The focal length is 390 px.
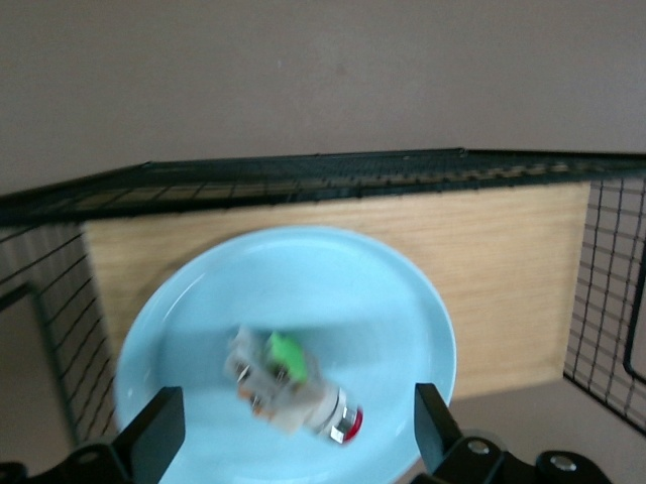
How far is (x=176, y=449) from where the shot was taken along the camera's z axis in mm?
143

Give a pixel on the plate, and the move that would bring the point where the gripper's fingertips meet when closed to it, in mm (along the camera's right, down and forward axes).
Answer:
(333, 291), offset (14, -37, 52)

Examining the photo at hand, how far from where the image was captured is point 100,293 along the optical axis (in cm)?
19.5

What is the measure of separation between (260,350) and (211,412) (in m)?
0.049

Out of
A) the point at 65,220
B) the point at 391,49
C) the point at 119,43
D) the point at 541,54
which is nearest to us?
the point at 65,220

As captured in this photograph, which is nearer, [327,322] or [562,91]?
[327,322]

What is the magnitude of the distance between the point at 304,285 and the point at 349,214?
46 millimetres

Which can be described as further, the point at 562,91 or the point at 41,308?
the point at 562,91

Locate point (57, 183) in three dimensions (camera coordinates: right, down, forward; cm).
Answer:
(-22.5, -5.3, 32.4)

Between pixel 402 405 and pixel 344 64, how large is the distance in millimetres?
279

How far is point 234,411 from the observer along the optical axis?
0.224m

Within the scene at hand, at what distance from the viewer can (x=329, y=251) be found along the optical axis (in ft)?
0.674

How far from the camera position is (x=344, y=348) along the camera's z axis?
22.8cm

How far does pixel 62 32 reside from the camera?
0.297 meters

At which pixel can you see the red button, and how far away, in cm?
(299, 387), 20.1 cm

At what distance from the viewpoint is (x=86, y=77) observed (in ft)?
1.009

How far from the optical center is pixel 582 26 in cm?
37.3

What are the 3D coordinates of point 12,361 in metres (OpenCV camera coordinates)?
(-0.288, 0.106, 0.356)

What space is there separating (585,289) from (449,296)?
323 millimetres
